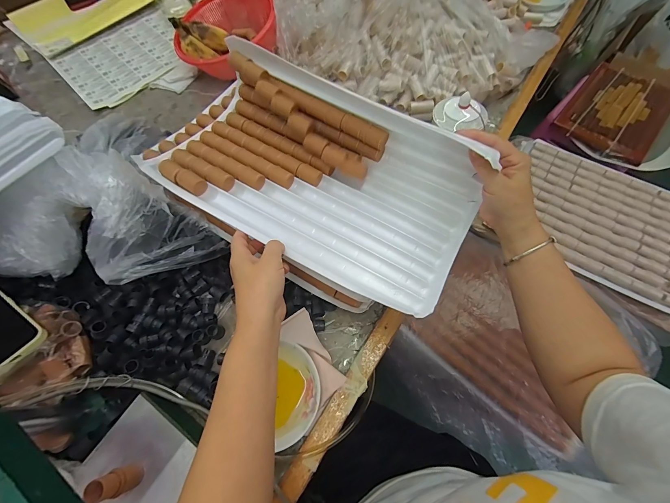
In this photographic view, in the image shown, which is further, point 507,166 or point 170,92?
point 170,92

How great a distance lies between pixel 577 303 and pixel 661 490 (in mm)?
184

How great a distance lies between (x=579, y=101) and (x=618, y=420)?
3.301 feet

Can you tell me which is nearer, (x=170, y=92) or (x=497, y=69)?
(x=497, y=69)

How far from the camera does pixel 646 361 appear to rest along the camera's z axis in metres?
0.554

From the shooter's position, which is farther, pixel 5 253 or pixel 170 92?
pixel 170 92

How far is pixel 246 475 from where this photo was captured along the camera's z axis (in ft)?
0.762

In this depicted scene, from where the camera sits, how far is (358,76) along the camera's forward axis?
1.920ft

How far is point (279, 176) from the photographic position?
440mm

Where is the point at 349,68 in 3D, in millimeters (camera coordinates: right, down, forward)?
(28, -361, 575)

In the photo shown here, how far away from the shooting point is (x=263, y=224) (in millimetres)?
392

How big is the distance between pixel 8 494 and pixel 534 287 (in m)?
0.489

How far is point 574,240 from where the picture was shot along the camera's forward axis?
2.200 ft

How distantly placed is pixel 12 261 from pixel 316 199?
41.2cm

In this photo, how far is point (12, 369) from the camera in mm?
339

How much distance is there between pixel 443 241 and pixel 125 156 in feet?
1.666

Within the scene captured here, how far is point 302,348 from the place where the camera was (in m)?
0.403

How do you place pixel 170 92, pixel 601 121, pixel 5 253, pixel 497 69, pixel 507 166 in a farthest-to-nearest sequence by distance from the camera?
pixel 601 121
pixel 170 92
pixel 497 69
pixel 5 253
pixel 507 166

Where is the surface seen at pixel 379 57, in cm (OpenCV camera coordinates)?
(9.1, -39.3, 59.3)

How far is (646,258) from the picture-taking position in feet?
2.124

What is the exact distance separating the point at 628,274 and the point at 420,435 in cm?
58.1

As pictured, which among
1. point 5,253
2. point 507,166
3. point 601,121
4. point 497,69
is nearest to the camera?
point 507,166

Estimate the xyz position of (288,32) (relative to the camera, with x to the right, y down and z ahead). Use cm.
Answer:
(-9.2, -43.5, 57.9)
